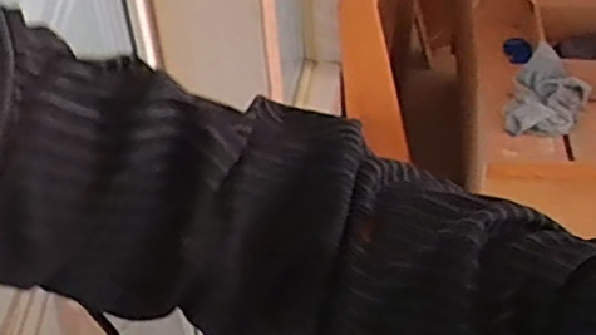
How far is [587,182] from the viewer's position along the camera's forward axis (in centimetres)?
126.2

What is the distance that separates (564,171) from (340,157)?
3.355 ft

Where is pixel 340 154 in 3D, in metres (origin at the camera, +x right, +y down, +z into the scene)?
(0.018, -0.005, 0.317)

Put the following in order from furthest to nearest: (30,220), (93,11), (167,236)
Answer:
(93,11), (167,236), (30,220)

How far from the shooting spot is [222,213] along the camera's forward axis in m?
0.293

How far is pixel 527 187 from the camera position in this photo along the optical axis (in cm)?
128.3

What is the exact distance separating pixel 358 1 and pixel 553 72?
0.370 metres

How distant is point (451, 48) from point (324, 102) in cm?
135.3

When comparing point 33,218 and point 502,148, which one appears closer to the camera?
point 33,218

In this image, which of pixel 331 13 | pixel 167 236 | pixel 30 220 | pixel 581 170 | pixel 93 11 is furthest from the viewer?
pixel 331 13

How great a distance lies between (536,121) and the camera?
131.0 cm

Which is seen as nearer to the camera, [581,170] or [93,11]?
[93,11]

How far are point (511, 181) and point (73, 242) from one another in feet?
3.623

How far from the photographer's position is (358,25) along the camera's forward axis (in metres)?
1.360

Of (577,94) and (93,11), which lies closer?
(93,11)

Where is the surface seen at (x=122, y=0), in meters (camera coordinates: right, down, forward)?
(-0.154, -0.147, 0.664)

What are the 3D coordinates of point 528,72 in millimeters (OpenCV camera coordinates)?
(420, -174, 1359)

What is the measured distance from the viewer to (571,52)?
4.499 ft

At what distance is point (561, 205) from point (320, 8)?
558mm

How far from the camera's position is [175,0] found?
68.1 centimetres

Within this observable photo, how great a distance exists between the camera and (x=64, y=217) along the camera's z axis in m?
0.263

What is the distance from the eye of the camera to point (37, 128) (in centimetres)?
25.6

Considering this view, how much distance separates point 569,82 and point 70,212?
48.05 inches
